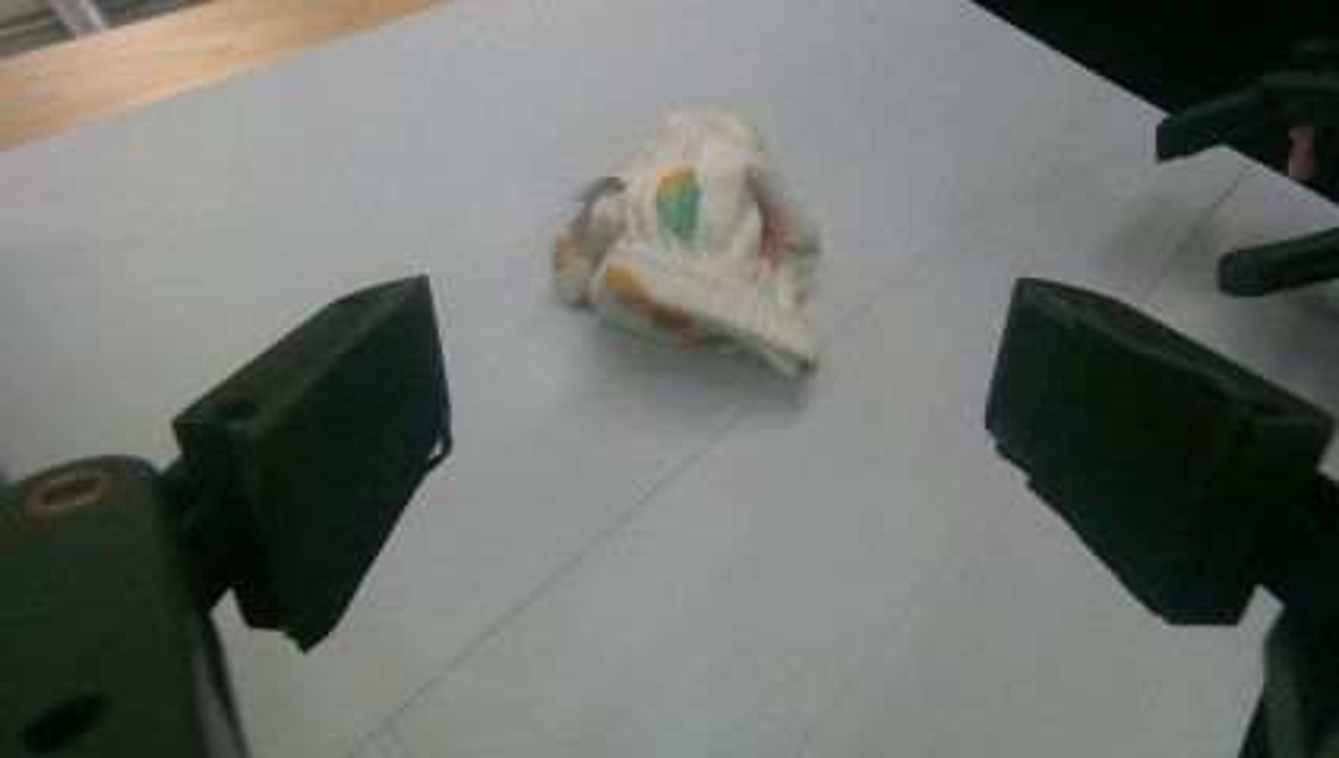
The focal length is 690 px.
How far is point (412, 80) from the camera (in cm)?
35.3
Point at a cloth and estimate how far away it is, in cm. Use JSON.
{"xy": [686, 244], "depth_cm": 24.4}
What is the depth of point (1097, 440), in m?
0.080
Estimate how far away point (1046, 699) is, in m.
0.230
